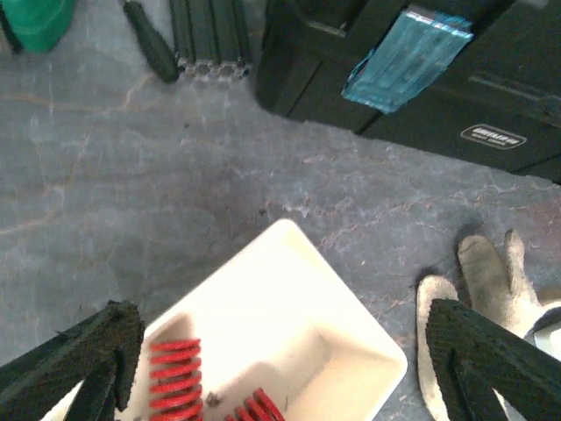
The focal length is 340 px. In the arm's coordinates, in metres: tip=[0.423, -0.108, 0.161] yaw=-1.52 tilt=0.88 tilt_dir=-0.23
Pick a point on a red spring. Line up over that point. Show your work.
Red spring: pixel (178, 403)
Where the gripper would land: (220, 346)
Offset right in the picture ≈ -0.026 m
Offset up in the picture ≈ -0.030 m
Picture right, in the arm's axes = (cos(yaw), sin(yaw)) = (cos(-1.52), sin(-1.52)) = (0.051, -0.999)
Picture up, in the arm's axes = (-sin(yaw), cos(yaw)) = (0.999, 0.051)
Move = offset right * picture right + offset up * picture up = -0.026 * (0.051, -0.999) + (-0.030) * (0.999, 0.051) = (-0.031, 0.024) m
Goal = tip + move = (0.423, -0.108) + (-0.031, 0.024) = (0.392, -0.084) m
Length of the move = sqrt((-0.031)^2 + 0.024^2) = 0.039 m
Lined up to begin with (within 0.02 m)? 0.039 >= 0.02, so no
